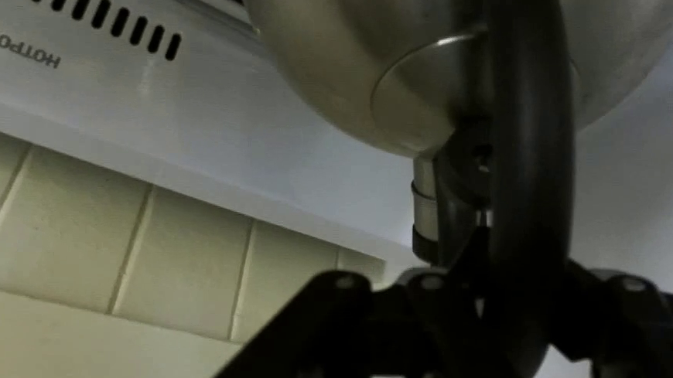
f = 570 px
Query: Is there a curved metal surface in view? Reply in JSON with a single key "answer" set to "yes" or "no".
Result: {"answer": "yes"}
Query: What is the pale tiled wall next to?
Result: The tiled wall is next to the white appliance panel.
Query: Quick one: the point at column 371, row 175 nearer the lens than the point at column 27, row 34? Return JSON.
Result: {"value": false}
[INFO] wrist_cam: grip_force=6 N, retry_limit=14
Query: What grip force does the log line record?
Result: 6 N
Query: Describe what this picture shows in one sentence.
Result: A dark gripper is close to a shiny metal vessel with a thick black handle, beside a white appliance panel with slots and a pale tiled wall.
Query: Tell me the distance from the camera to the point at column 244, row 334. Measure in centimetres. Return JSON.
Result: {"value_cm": 42.5}
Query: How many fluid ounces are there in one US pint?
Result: 16 fluid ounces
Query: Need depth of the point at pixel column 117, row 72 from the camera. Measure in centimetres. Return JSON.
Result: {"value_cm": 35.5}
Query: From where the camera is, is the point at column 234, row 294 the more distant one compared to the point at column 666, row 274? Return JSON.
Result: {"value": true}
